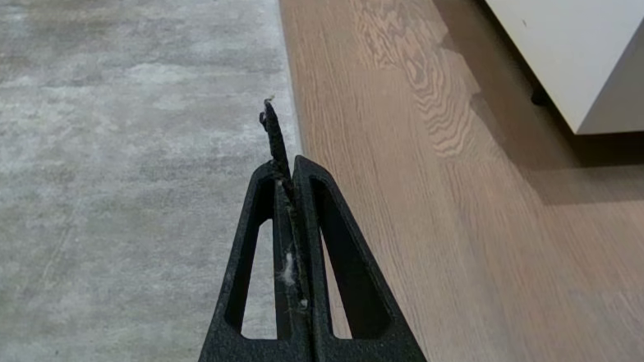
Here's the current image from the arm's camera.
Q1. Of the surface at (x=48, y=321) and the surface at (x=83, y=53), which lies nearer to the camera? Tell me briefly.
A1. Should be the surface at (x=48, y=321).

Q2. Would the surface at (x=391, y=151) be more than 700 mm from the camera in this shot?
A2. Yep.

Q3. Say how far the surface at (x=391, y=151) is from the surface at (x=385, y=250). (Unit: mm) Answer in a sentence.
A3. I'd say 243 mm.

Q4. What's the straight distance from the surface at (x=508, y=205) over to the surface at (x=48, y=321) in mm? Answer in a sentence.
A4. That's roughly 816 mm.

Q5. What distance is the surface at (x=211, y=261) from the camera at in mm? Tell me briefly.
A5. Approximately 873 mm.

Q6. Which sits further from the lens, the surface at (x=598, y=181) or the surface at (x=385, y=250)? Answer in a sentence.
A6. The farther one is the surface at (x=598, y=181).

